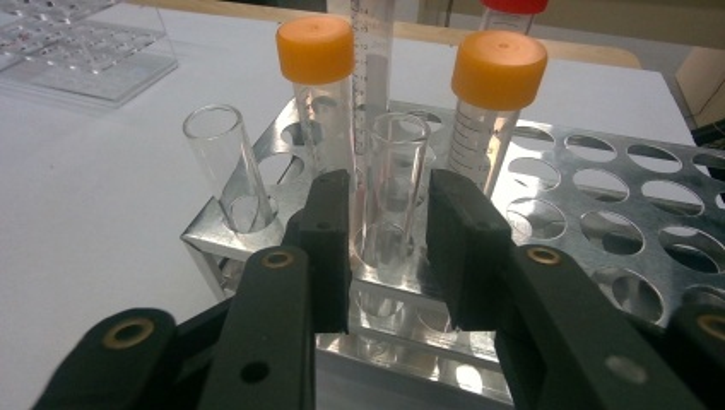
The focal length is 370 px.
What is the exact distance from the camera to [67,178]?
0.25 meters

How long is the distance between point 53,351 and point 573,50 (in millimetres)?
527

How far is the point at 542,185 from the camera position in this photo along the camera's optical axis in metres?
0.13

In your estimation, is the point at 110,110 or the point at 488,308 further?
the point at 110,110

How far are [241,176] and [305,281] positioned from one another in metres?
0.05

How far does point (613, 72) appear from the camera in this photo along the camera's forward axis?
0.35 m

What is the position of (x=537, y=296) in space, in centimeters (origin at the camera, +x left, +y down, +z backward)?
(-2.9, 1.5, -6.1)

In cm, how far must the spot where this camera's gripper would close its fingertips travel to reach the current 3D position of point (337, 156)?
2.9

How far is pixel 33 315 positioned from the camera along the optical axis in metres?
0.18

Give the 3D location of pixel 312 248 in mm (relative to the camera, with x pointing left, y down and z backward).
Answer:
(10, 9, -76)

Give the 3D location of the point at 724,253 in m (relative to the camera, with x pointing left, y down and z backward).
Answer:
(-0.115, 0.016, -0.117)

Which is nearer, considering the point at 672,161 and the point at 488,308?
the point at 488,308

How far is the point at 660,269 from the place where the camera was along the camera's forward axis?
0.11m

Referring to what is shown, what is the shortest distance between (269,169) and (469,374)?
0.18 metres

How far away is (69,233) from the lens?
0.706ft

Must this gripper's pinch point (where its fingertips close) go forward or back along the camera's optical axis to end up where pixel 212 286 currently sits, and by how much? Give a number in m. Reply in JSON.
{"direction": "forward", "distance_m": 0.021}

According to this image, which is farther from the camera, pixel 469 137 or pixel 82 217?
pixel 82 217

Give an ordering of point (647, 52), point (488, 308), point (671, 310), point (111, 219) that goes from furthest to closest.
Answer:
point (647, 52), point (111, 219), point (671, 310), point (488, 308)

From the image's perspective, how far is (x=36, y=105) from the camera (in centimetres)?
31.3

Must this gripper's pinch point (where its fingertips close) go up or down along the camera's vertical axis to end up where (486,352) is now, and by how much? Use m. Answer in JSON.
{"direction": "down", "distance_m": 0.041}

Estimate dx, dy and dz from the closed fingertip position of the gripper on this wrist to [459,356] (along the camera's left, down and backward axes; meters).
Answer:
(-0.023, 0.044, -0.010)

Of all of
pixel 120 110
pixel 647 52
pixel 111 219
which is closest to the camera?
pixel 111 219

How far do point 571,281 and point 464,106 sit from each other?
50mm

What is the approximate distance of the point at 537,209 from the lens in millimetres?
127

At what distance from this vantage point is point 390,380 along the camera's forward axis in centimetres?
15.9

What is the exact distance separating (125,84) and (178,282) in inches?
8.49

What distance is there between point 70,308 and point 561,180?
0.754ft
